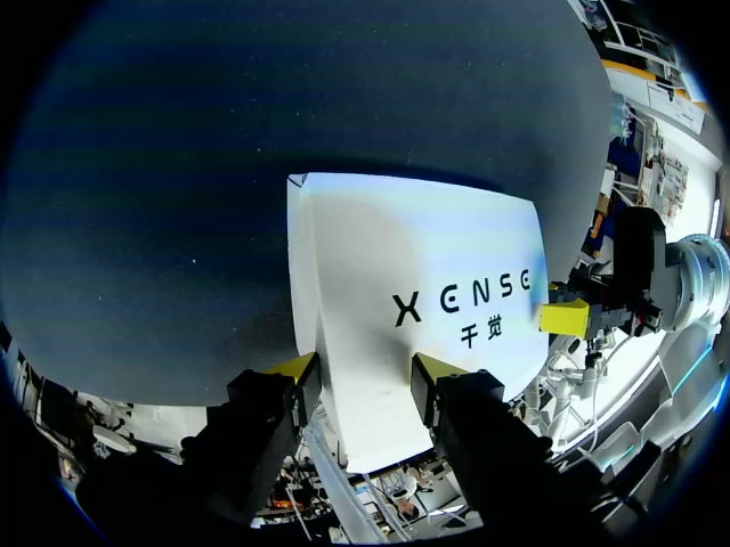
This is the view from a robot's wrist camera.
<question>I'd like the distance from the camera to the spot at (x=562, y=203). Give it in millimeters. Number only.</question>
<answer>279</answer>
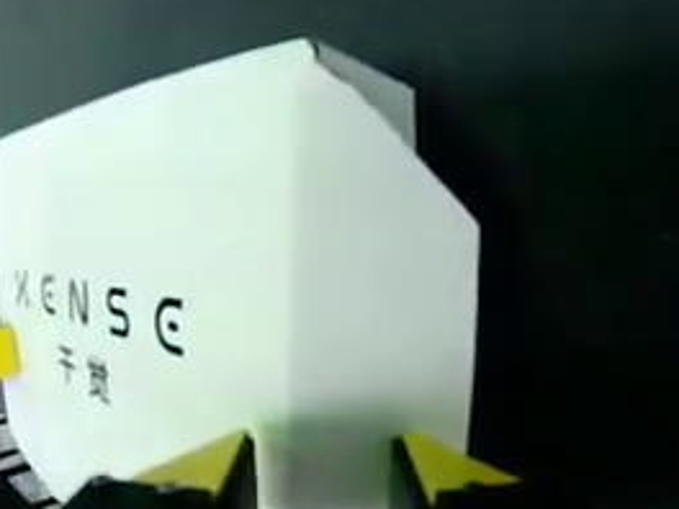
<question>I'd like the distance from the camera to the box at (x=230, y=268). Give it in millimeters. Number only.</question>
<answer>120</answer>
